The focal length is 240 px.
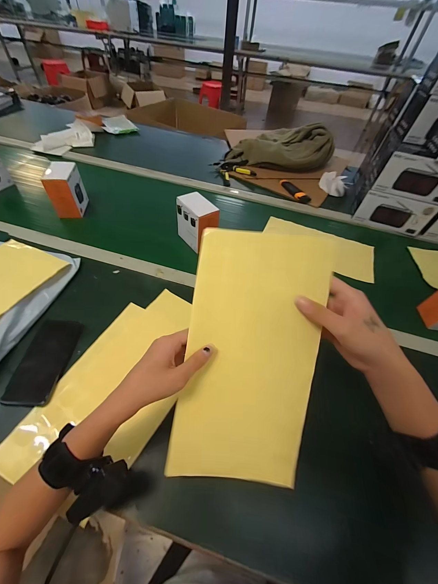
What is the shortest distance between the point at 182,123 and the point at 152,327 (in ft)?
6.145

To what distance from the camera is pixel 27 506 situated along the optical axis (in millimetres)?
248

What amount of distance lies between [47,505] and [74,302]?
34.5cm

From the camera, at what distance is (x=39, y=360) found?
406 mm

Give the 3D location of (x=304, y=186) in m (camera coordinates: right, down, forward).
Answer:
(0.315, -0.392, 0.911)

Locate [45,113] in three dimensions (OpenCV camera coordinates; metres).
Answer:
(-1.113, -1.143, 1.519)

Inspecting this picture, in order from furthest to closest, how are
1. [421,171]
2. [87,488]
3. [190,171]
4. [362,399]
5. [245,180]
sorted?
[190,171] → [245,180] → [421,171] → [362,399] → [87,488]

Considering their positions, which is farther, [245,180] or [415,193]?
[245,180]

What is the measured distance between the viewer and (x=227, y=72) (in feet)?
7.251

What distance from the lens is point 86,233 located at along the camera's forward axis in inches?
28.65

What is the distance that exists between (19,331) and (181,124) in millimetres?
1906

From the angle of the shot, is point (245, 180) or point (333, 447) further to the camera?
point (245, 180)

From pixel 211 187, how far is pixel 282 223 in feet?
0.944

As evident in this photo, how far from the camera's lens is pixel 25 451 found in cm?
33.2

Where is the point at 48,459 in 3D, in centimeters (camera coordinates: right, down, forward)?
(-18.5, 18.1, 24.6)

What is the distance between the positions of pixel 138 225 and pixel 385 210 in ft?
2.544

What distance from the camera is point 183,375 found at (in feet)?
0.893

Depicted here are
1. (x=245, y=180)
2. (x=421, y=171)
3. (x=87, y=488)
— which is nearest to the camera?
(x=87, y=488)

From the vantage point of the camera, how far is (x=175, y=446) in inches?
11.65

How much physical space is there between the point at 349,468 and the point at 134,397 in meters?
0.339

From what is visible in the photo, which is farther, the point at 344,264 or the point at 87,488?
the point at 344,264

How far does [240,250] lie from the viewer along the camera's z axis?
0.315 metres

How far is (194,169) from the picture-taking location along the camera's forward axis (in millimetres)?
1121
